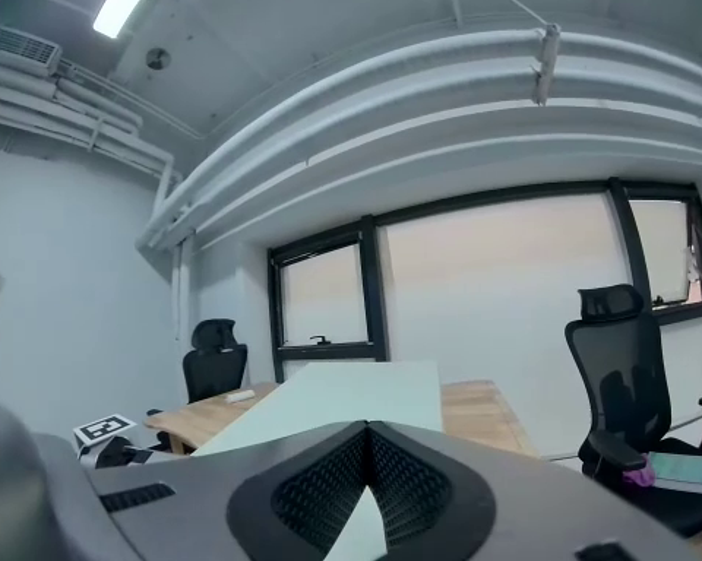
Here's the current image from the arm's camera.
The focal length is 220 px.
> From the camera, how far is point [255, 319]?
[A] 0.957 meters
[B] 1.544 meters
[B]
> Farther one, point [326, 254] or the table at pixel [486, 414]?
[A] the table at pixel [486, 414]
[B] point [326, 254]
[B]
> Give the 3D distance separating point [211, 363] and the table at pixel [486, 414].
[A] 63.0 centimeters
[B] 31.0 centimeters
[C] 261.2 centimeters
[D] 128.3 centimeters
[D]
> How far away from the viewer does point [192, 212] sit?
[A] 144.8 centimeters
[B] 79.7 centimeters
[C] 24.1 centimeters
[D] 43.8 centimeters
[A]
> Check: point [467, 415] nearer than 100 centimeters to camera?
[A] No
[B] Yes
[B]
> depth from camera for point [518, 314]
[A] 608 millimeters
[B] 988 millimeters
[B]
